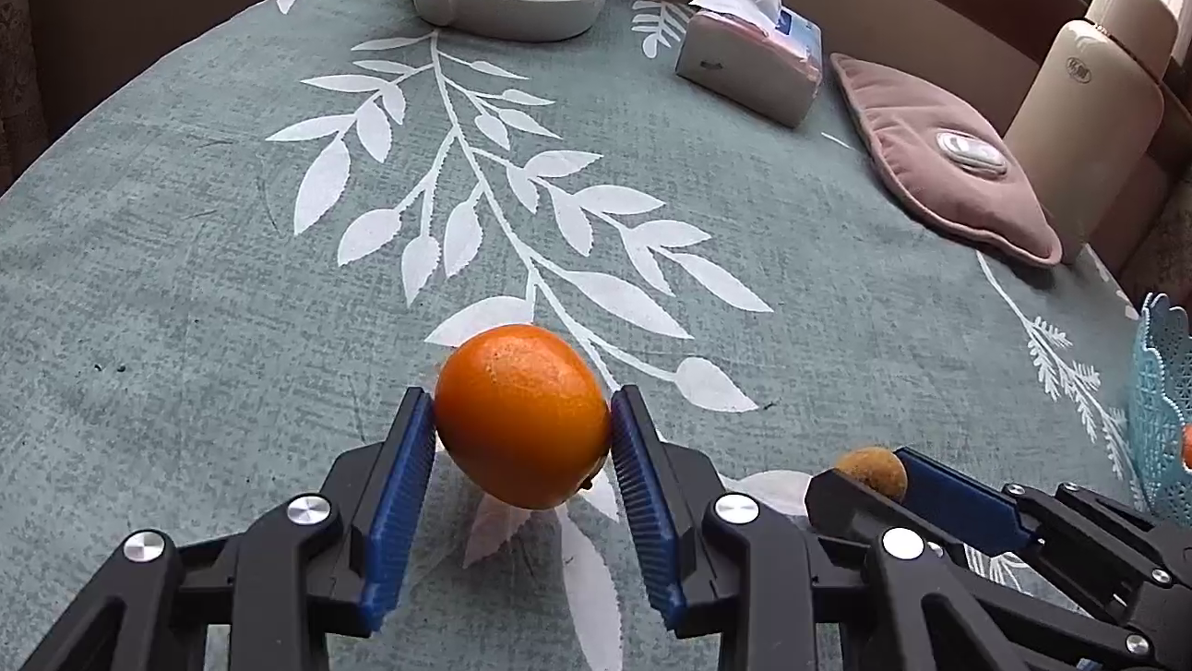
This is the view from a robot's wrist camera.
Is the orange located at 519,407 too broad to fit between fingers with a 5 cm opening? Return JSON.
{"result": false}
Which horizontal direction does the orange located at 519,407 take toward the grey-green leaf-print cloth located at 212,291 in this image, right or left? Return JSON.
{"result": "left"}
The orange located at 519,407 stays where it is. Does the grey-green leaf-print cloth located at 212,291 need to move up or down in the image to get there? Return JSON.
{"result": "down"}
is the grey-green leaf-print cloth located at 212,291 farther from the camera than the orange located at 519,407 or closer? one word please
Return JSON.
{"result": "farther"}
